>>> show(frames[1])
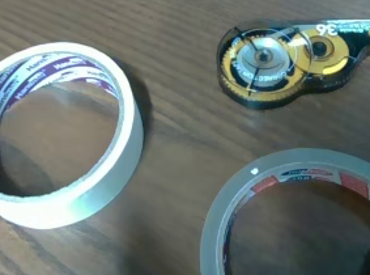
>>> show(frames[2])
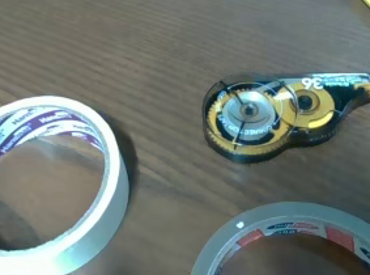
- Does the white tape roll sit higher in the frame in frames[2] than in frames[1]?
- No.
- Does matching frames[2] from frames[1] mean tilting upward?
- Yes.
